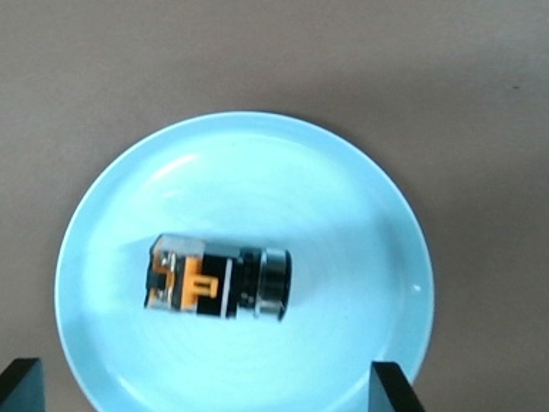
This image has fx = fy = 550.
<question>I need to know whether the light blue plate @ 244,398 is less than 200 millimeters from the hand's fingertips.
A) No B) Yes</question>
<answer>B</answer>
